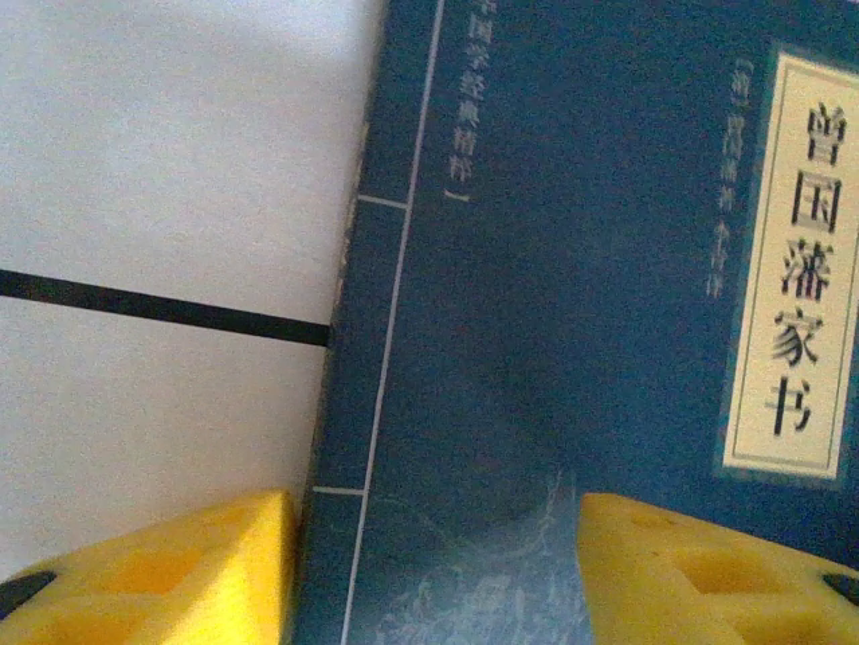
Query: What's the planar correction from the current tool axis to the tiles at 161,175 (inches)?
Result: 1.8 inches left; 2.2 inches up.
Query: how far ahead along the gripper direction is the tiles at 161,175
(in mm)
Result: 21 millimetres.
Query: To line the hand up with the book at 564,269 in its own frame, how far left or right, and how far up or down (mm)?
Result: 25 millimetres right; 37 millimetres up.
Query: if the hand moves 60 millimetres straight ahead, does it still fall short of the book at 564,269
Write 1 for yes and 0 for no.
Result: 0
